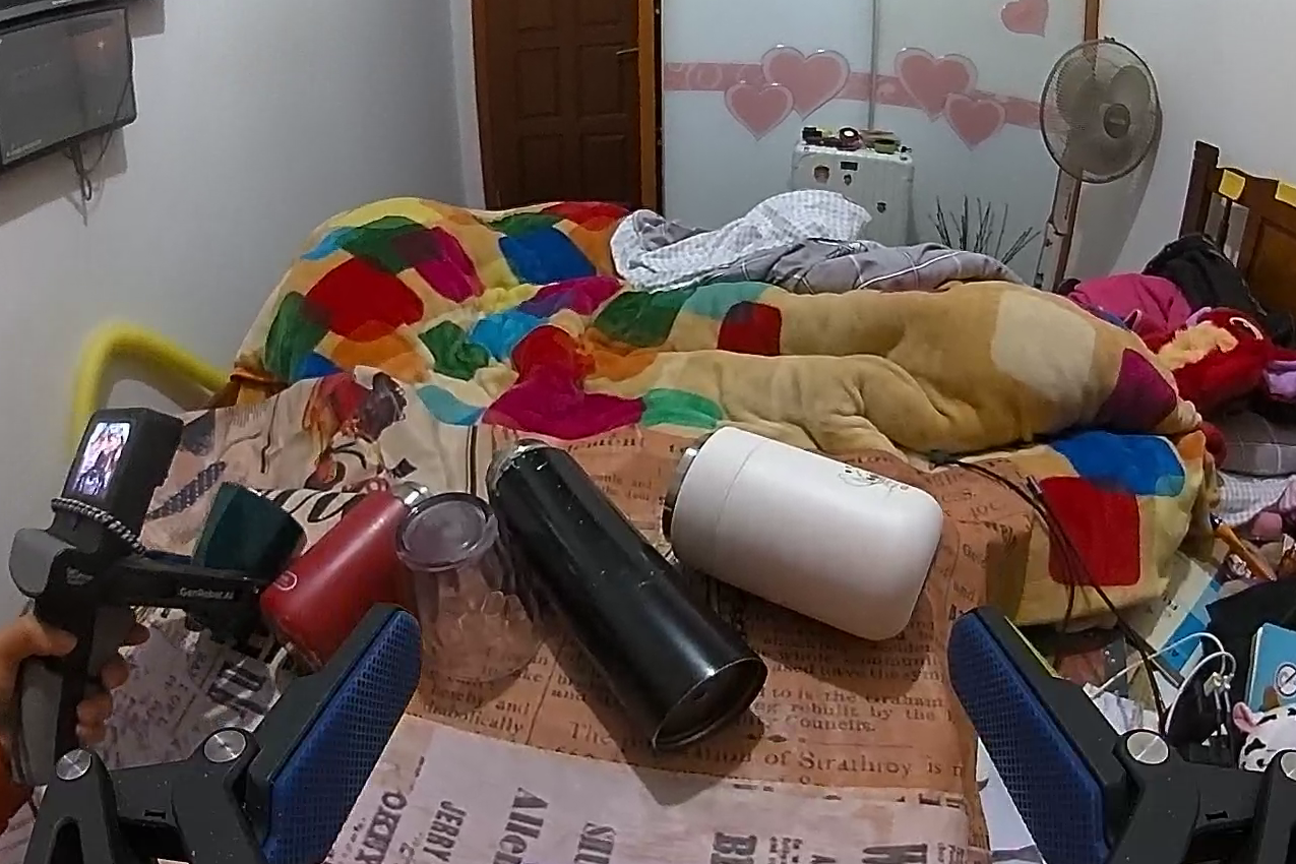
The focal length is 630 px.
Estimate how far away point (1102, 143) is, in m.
1.278
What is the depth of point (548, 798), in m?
0.256
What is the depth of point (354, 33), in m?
1.662
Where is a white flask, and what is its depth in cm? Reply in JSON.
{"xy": [825, 538], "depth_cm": 29.5}
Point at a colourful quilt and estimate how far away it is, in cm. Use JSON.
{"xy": [503, 317], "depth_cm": 90.2}
